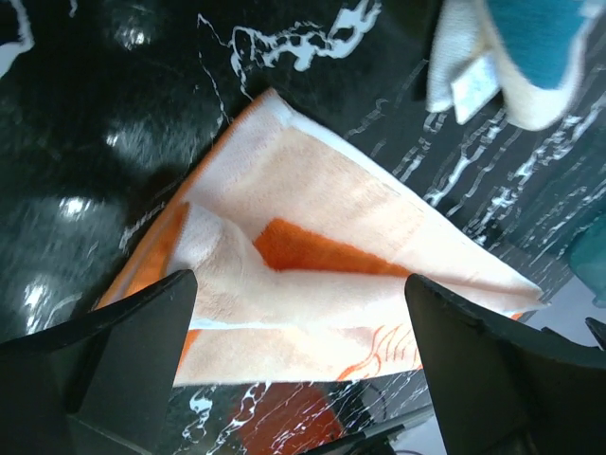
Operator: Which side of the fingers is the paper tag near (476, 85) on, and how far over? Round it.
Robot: My estimate is 9 cm right.
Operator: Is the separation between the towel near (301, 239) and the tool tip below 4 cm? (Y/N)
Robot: N.
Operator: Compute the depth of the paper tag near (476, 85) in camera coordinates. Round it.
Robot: The camera is 19 cm from the paper tag near (476, 85).
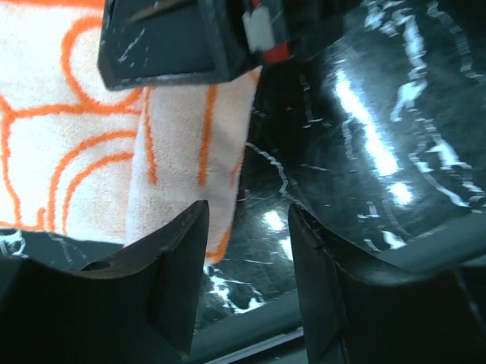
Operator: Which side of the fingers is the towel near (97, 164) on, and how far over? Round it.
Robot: My estimate is 8 cm left.
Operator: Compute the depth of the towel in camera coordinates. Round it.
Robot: The camera is 17 cm from the towel.
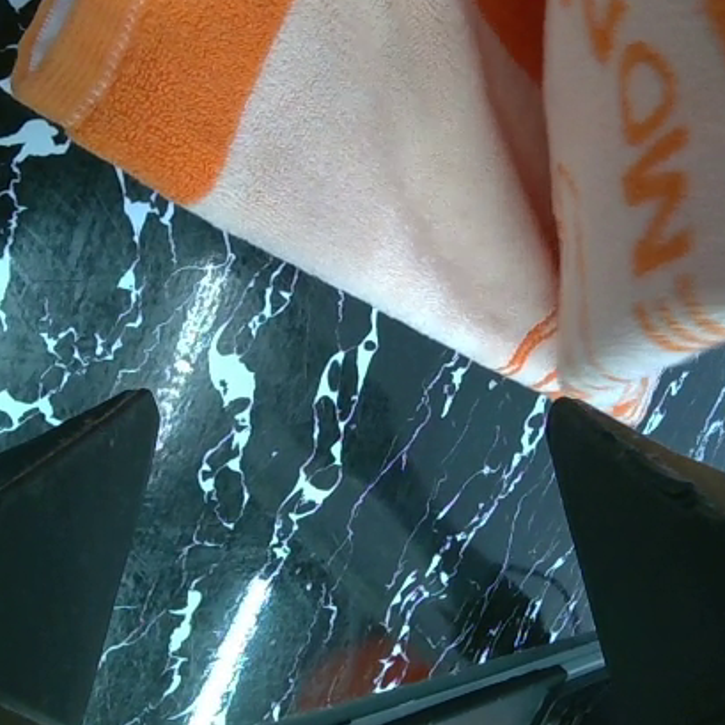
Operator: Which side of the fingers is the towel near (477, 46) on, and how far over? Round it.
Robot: My estimate is 4 cm right.
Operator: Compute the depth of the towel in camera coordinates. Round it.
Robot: The camera is 23 cm from the towel.
